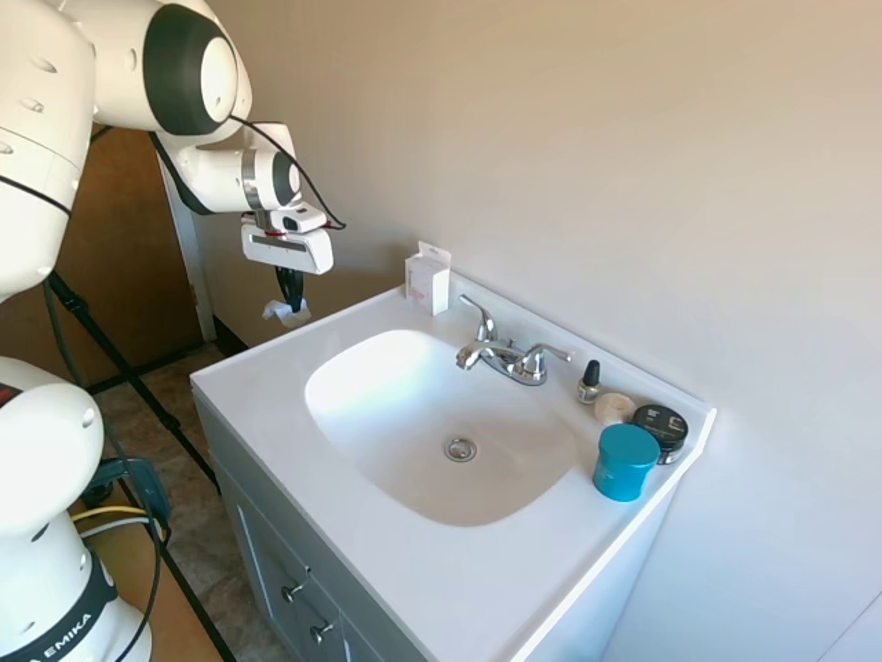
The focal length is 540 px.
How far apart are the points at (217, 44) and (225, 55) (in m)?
0.011
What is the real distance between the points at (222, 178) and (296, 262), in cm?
20.8
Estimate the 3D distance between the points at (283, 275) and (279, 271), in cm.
1.2
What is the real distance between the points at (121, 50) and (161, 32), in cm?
3.4
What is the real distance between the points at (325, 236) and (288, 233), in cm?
6.4
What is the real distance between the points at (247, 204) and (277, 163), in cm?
8.1
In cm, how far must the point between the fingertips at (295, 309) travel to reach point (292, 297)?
3.6
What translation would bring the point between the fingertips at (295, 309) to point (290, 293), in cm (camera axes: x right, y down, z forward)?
-0.3, -3.1, -2.9
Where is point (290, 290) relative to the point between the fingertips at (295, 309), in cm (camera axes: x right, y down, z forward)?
-0.2, -3.6, -3.2
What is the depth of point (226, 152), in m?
0.830
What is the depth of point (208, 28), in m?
0.435
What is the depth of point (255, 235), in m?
1.011
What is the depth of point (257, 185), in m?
0.818
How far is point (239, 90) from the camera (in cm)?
60.8
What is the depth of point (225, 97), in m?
0.466
